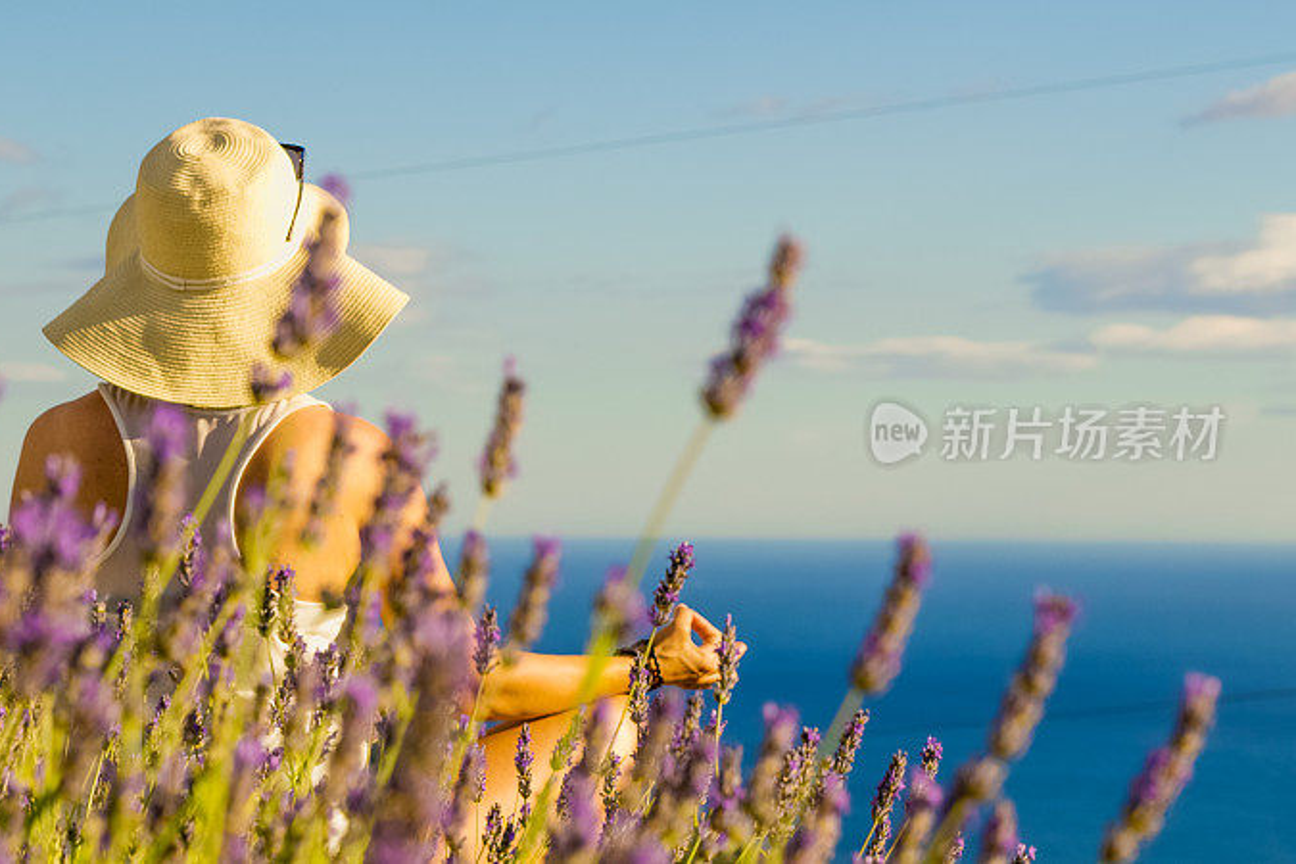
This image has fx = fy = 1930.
Planning a pinch grasp: is the white tank top narrower than the 0.55m finger gap?
A: No
B: Yes
Answer: B
Does a 0.2m opening suffice to grasp the straw sun hat across its width?
A: Yes
B: No
Answer: B
depth of the white tank top
A: 3.6m
B: 2.1m
C: 1.2m
Answer: B
